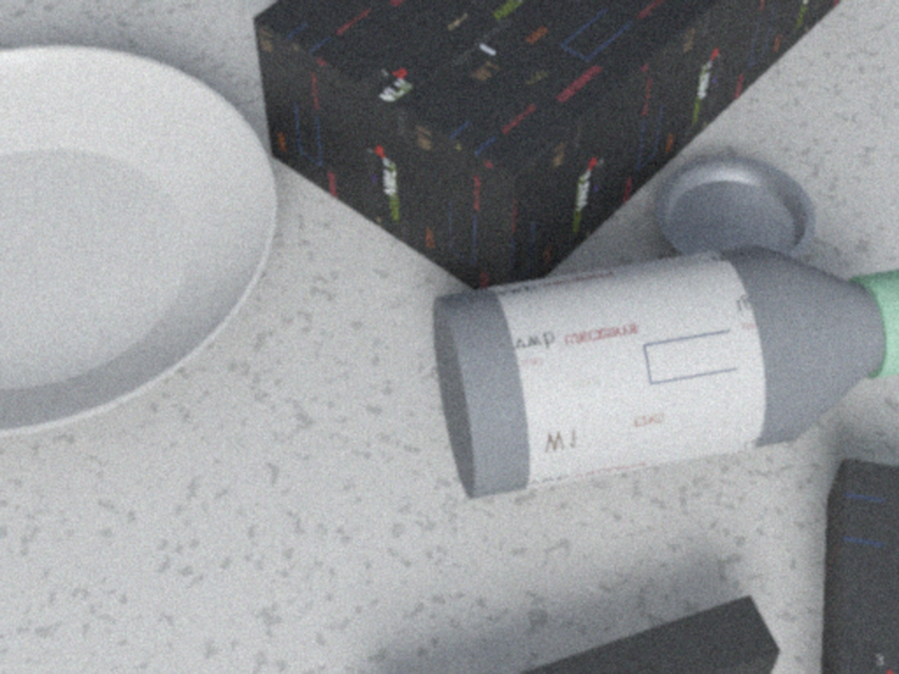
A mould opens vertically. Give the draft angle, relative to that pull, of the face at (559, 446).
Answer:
17 deg
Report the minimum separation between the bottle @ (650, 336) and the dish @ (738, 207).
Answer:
2.0 cm
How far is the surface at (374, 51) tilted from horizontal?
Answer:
0 deg
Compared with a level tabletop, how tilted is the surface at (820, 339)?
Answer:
47 deg
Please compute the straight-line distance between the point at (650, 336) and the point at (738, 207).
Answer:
11.6 cm
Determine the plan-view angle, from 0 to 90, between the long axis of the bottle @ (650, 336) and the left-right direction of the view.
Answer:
12 deg
